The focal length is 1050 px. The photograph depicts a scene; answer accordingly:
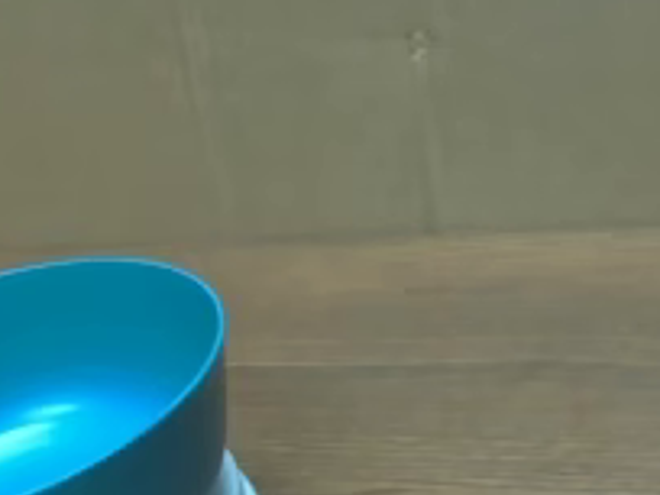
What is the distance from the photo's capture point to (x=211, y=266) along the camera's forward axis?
0.67 metres

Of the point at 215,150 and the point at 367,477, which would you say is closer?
the point at 367,477

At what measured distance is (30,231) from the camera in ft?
2.46

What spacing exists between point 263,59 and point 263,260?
12.5 cm

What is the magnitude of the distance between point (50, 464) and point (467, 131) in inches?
12.95

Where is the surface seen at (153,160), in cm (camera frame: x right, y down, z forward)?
(-11.6, -5.7, 69.9)

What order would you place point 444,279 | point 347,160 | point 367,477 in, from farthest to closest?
point 347,160 → point 444,279 → point 367,477

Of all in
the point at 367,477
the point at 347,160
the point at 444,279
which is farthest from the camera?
the point at 347,160

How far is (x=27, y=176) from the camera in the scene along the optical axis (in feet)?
2.40

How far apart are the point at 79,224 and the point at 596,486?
447mm

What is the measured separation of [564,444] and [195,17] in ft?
1.18

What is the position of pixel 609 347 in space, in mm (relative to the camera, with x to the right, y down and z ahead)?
(135, 48, 502)

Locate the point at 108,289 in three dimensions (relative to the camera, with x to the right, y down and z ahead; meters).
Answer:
(-0.088, 0.017, 0.417)

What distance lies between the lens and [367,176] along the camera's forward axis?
66.0 cm

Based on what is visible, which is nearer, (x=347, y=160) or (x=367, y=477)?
(x=367, y=477)

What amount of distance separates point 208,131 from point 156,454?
39.4cm

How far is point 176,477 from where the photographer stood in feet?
1.05

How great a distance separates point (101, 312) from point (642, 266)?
0.30m

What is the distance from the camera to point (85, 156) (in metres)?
0.71

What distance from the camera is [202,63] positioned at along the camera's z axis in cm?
66.2

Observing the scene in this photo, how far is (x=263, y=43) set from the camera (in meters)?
0.65

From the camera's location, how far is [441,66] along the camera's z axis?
2.031 ft
